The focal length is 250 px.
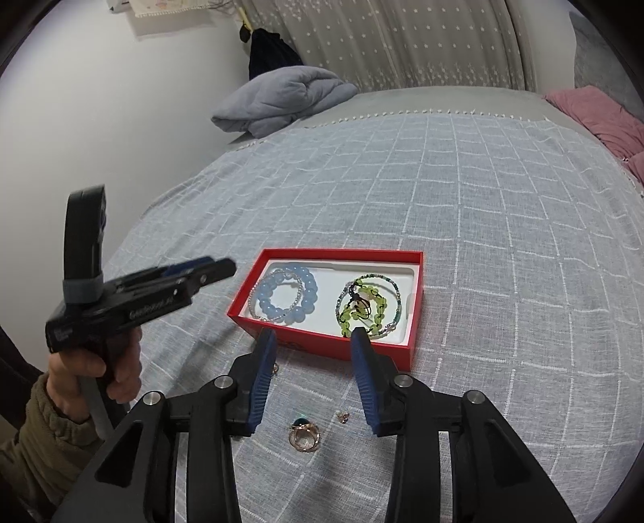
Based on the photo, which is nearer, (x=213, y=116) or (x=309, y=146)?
(x=309, y=146)

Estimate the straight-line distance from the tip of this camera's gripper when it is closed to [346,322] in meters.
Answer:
0.090

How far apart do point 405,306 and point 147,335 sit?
1.343ft

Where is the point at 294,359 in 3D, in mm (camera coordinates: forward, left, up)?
(250, 22, -93)

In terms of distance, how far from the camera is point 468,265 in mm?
244

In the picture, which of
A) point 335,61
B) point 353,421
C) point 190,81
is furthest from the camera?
point 335,61

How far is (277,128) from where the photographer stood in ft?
3.100

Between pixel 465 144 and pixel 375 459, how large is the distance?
59.6cm

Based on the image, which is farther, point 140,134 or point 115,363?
point 140,134

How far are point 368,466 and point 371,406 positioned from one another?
0.139 m

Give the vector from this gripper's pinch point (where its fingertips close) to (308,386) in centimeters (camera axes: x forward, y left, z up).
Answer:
(9.4, 0.8, -7.5)

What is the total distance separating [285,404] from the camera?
0.709ft

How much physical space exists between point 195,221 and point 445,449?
0.661 m

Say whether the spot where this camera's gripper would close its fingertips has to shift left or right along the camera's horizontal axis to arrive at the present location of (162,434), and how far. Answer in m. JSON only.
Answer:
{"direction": "left", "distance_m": 0.049}

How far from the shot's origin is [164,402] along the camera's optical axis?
6.5cm

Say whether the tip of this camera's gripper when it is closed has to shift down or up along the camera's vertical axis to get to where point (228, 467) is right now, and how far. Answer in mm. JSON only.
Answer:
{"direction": "down", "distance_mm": 17}

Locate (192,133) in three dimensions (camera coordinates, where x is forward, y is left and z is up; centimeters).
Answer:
(144.2, 89.7, 100.8)

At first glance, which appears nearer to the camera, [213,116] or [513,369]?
[513,369]

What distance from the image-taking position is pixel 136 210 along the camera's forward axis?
4.008 ft

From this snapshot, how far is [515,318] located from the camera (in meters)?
0.183

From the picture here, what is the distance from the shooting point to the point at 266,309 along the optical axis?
25.4cm

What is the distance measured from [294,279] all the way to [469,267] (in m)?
0.200

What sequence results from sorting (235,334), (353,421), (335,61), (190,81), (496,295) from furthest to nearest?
(335,61) → (190,81) → (235,334) → (496,295) → (353,421)

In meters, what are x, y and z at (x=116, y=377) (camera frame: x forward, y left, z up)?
(0.134, 0.156, -0.084)

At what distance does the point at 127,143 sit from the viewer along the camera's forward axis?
3.461 ft

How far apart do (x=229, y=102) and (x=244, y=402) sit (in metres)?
1.245

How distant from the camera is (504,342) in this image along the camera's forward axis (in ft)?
0.575
